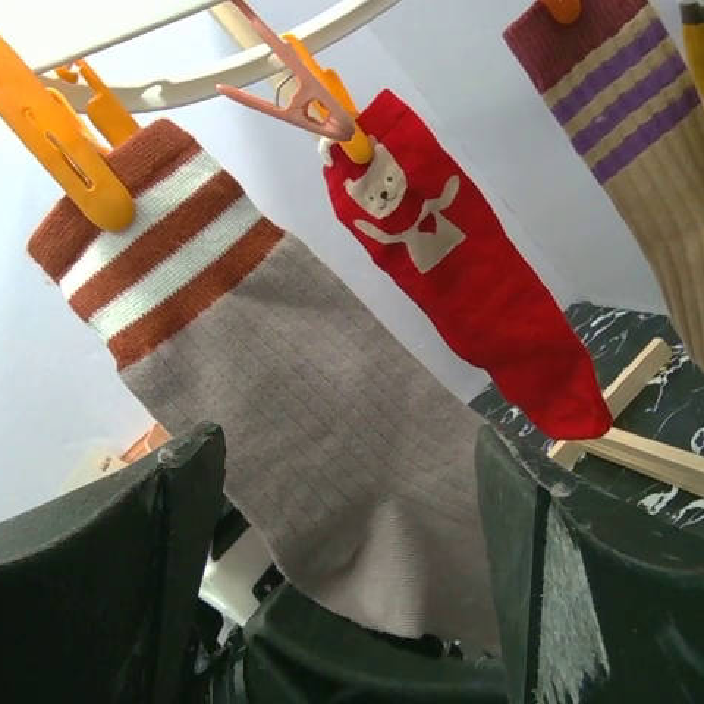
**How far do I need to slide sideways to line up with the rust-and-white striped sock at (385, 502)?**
0.010 m to the right.

